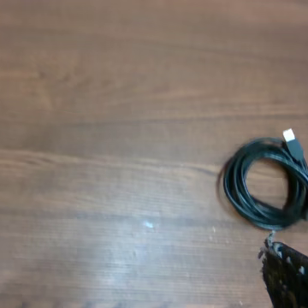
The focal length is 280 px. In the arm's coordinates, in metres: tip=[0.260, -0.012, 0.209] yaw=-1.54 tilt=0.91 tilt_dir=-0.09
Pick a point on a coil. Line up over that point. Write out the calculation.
Coil: at (307, 188)
Going straight down, the gripper lands at: (98, 276)
Offset right in the image ≈ 0.254 m
Offset up in the image ≈ 0.102 m
Image right, in the arm's axes = (cos(yaw), sin(yaw)) = (cos(-1.54), sin(-1.54)) = (0.031, -1.000)
Image up, in the arm's axes = (-sin(yaw), cos(yaw)) = (1.000, 0.031)
Move = offset right · image right + offset up · image up = 0.254 · (0.031, -1.000) + 0.102 · (1.000, 0.031) = (0.110, -0.251) m
Target = tip + move = (0.260, -0.012) + (0.110, -0.251) = (0.370, -0.263) m
Distance to move = √(0.110² + (-0.251)²) = 0.274 m
Lined up already (within 0.02 m)? 0.274 ≥ 0.02, so no
